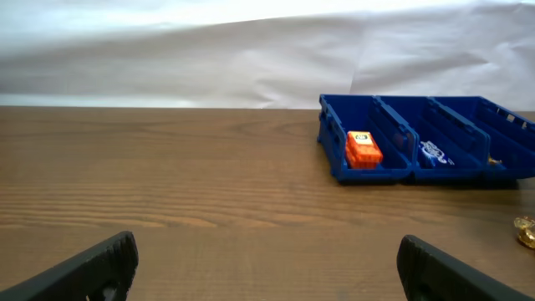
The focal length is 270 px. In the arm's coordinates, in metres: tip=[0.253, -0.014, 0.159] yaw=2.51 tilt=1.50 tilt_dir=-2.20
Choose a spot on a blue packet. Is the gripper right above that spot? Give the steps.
Blue packet: pixel (433, 159)
Spot straight below the gripper: below the image
Gap right in the image ≈ 0.234 m
Gap up in the image ≈ 0.280 m
Image right, in the arm's axes = (cos(yaw), sin(yaw)) = (cos(2.51), sin(2.51)) = (-0.807, 0.590)
Image up, in the arm's axes = (-sin(yaw), cos(yaw)) = (-0.590, -0.807)
Move = gap right × image right + gap up × image up = 0.234 × (-0.807, 0.590) + 0.280 × (-0.590, -0.807) = (-0.354, -0.088) m
Goal = tip + move = (0.253, -0.014) + (-0.354, -0.088) = (-0.101, -0.102) m
Distance to move = √((-0.354)² + (-0.088)²) = 0.365 m
Lined up (within 0.02 m)? 0.365 ≥ 0.02, so no
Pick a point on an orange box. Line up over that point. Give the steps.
Orange box: pixel (363, 151)
Spot straight below the gripper: below the image
Gap right in the image ≈ 0.130 m
Gap up in the image ≈ 0.277 m
Image right, in the arm's axes = (cos(yaw), sin(yaw)) = (cos(2.51), sin(2.51)) = (-0.807, 0.590)
Image up, in the arm's axes = (-sin(yaw), cos(yaw)) = (-0.590, -0.807)
Move = gap right × image right + gap up × image up = 0.130 × (-0.807, 0.590) + 0.277 × (-0.590, -0.807) = (-0.268, -0.147) m
Goal = tip + move = (0.253, -0.014) + (-0.268, -0.147) = (-0.015, -0.161) m
Distance to move = √((-0.268)² + (-0.147)²) = 0.306 m
Lined up before the move (within 0.02 m)? 0.306 ≥ 0.02, so no
